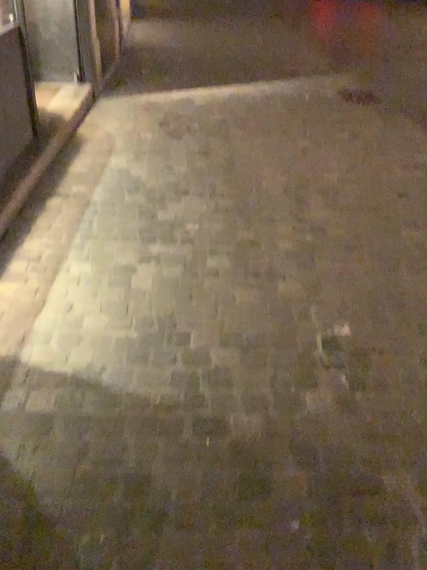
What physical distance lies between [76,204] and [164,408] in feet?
5.33

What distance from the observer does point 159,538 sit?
1.46 metres

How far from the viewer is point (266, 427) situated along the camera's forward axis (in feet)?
5.93

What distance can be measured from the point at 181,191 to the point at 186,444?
1945 mm

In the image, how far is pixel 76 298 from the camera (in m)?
2.34

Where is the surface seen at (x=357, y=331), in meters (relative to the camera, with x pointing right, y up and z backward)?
(0.56, -0.18, -2.27)

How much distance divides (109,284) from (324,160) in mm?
2126

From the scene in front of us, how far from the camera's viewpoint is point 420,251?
9.45 feet

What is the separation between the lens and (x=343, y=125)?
15.6ft

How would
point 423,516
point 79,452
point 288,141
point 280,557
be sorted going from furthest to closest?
point 288,141, point 79,452, point 423,516, point 280,557

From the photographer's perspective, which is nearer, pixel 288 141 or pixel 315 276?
pixel 315 276

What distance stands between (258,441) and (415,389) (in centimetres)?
61

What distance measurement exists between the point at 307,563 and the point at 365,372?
2.60 ft

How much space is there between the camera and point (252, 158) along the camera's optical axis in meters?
3.94

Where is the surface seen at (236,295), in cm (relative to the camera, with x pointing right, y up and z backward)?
(9, -4, -244)

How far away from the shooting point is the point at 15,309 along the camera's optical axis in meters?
2.26

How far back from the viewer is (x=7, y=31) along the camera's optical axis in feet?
10.8

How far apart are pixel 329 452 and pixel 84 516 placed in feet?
2.33

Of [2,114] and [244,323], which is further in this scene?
[2,114]

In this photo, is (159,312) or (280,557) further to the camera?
(159,312)

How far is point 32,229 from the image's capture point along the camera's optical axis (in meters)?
2.84

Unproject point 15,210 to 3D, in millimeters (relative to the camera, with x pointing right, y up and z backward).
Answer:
(-1016, 384, -3002)

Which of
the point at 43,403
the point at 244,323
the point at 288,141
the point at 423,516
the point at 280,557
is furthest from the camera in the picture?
the point at 288,141
